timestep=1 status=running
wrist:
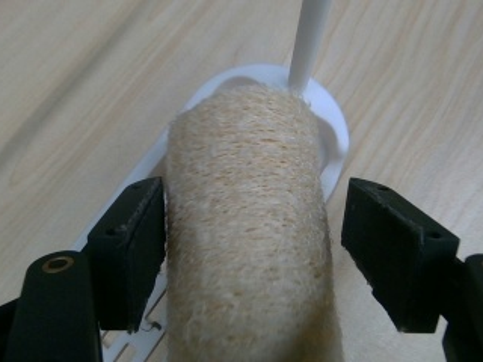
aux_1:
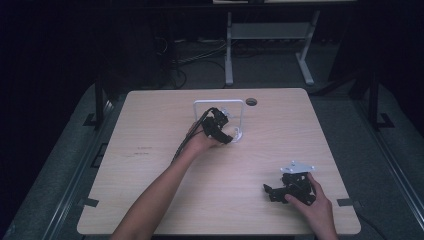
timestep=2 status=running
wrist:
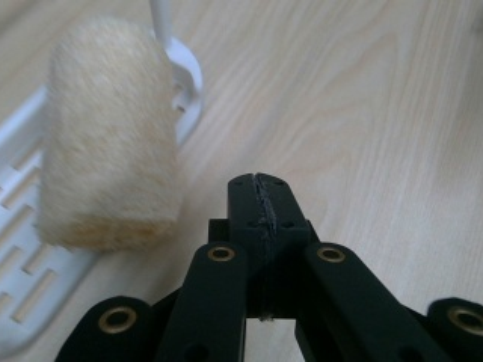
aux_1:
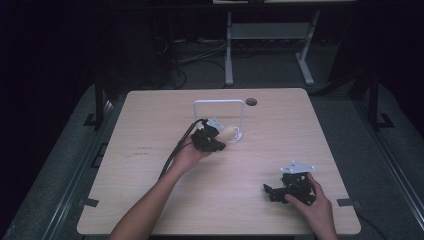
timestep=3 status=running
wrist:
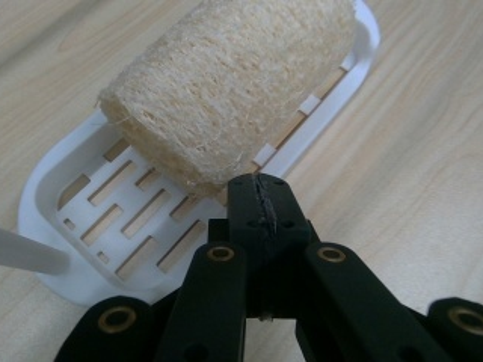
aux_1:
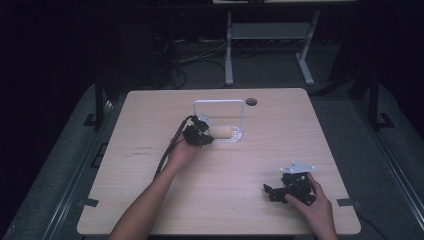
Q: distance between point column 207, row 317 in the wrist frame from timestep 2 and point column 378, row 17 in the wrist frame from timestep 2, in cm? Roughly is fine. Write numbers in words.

twenty-three centimetres

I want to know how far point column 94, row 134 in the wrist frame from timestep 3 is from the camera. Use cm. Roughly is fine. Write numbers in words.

twelve centimetres

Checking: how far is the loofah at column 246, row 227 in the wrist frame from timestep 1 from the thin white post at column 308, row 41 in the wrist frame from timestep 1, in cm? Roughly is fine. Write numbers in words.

six centimetres

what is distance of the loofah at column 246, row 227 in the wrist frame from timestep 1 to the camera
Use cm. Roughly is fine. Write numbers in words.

seven centimetres

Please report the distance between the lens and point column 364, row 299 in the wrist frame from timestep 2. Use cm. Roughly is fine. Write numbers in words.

six centimetres

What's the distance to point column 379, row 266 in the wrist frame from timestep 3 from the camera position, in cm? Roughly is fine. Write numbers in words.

twelve centimetres

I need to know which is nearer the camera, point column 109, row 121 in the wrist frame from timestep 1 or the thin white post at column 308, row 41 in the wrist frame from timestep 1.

the thin white post at column 308, row 41 in the wrist frame from timestep 1

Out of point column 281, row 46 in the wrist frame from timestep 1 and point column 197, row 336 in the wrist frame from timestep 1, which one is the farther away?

point column 281, row 46 in the wrist frame from timestep 1

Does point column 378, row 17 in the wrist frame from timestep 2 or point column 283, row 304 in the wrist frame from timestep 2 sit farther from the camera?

point column 378, row 17 in the wrist frame from timestep 2

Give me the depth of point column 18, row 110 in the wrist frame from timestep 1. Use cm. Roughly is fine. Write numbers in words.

fifteen centimetres

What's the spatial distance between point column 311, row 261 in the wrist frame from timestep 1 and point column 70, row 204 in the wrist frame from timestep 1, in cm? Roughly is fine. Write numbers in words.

eleven centimetres

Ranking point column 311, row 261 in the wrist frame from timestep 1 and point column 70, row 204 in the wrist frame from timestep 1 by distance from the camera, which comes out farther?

point column 70, row 204 in the wrist frame from timestep 1

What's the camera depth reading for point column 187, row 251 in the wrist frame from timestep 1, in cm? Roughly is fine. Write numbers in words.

seven centimetres

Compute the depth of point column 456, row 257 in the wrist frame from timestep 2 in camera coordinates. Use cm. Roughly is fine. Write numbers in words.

sixteen centimetres

